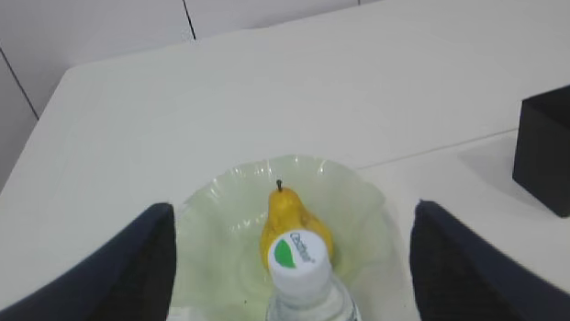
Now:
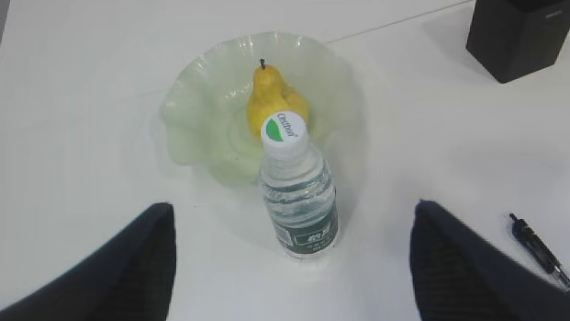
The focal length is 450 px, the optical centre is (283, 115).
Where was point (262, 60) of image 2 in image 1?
[278, 181]
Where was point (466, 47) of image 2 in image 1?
[513, 177]
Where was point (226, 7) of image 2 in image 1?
[247, 135]
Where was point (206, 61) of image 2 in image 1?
[220, 184]
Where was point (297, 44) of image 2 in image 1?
[320, 170]
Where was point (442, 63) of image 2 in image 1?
[487, 194]
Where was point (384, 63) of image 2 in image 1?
[419, 192]
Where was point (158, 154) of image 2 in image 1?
hidden
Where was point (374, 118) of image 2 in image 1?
hidden
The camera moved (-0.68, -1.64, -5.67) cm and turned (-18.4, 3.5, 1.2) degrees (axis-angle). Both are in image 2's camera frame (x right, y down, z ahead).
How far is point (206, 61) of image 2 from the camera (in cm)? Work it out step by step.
Same point in image 1: (220, 184)
Lens distortion: small
Corrected for the turn = (220, 184) rotated by (18.4, -3.5, -1.2) degrees = (191, 40)
Shift in y = 40 - 61 = -21 px
Pixels from centre = 40 - 115 = -75 px
Depth = (focal length · move down - pixels from centre · move ahead) / shift = (450 · (-1.64) - (-75) · (-5.67)) / (-21) = (-738 - 425.25) / (-21) = -1163.25 / (-21) = 55.4 cm
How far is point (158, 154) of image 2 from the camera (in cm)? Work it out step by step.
Same point in image 1: hidden, so can't triangulate
Estimated depth ≈ 53.5 cm
